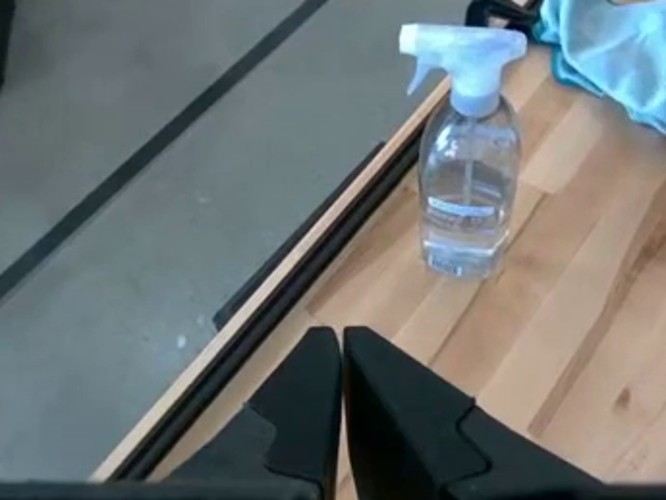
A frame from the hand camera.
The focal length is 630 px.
Operator: Assess if the point at [194, 336] is at a larger distance from the camera than the point at [473, 55]. (Y/N)
Robot: Y.
Operator: How much distance separates the camera from the point at [651, 35] (metres)? Just the number.
Robot: 0.70
Operator: how far away is the point at [45, 45] from the camera in this shot
Use metres. Just the number.
Robot: 2.31
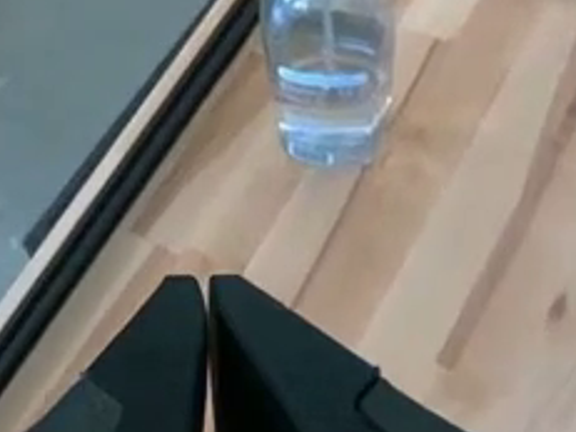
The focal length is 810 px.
Operator: Assess if the point at [342, 156] is at a larger distance from the camera than the point at [115, 16]. (Y/N)
Robot: N.
Operator: How much distance separates the camera from the point at [410, 173] (metres)? Just the number.
Robot: 0.58
Operator: how far away is the point at [447, 430] from the camera in this shot
Use metres. Just the number.
Robot: 0.07
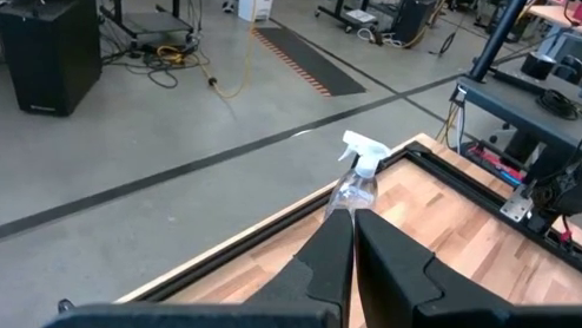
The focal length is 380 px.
Operator: Assess if the point at [517, 47] is at a larger distance from the camera than the point at [151, 301]. (Y/N)
Robot: Y.
Operator: How much distance separates the camera from the point at [78, 30] (metres)? Just the number.
Robot: 2.28
Operator: how far away is the point at [212, 254] from the camera in this shot
Use metres. Just the number.
Robot: 0.67
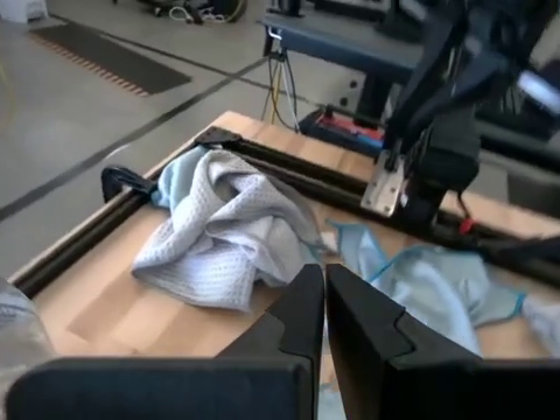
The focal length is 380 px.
Operator: Assess if the point at [57, 144] is at a larger distance from the camera than the point at [201, 29]. (Y/N)
Robot: N.
Operator: How much distance separates the camera from the point at [468, 123] (metres)? Just the number.
Robot: 0.50
Operator: how far away is the point at [15, 400] from the camera in this shot
Use metres. Just the number.
Robot: 0.04
